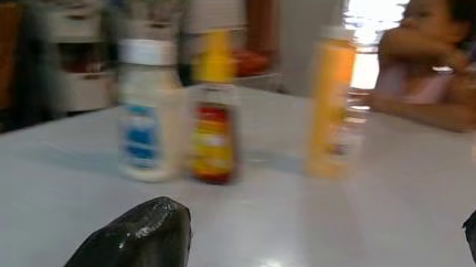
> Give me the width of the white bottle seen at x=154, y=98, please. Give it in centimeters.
Approximately 6.2 centimeters
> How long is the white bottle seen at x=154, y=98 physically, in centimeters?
Approximately 13.7 centimeters
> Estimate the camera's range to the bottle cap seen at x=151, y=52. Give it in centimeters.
Approximately 41.9 centimeters
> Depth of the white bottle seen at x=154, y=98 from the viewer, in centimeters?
Approximately 43.1 centimeters
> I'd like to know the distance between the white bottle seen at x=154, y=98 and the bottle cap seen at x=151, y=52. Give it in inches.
Approximately 1.7 inches
